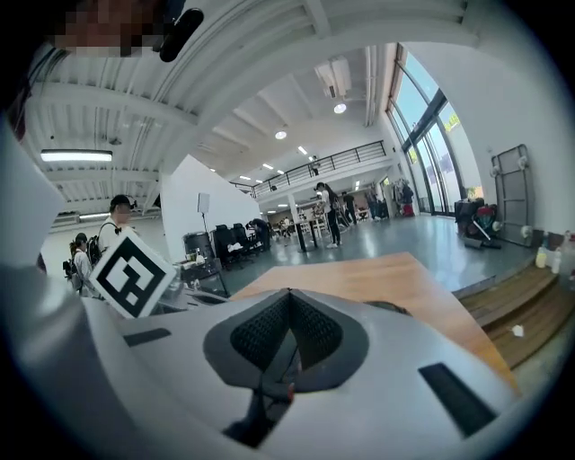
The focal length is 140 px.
- Does point (305, 262) lie farther from the camera than point (403, 302)?
a. Yes
b. No
- a.
- How much distance separates the camera from point (411, 181)?
a. 2.00 m
b. 8.12 m
c. 4.03 m
- c.
- Distance of point (403, 302) relative to point (411, 181)?
a. 3.38 m
b. 18.32 m
c. 5.94 m
d. 10.43 m
- c.
